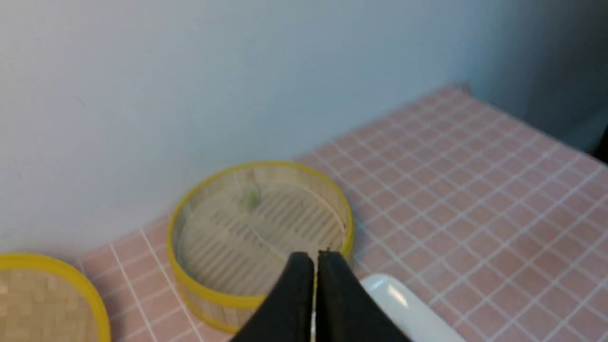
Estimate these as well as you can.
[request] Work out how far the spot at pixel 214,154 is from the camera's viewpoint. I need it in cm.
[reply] 69.9 cm.
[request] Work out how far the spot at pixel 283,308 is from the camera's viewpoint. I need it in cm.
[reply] 8.5 cm.
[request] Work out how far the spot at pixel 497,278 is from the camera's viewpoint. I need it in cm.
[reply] 61.6 cm.
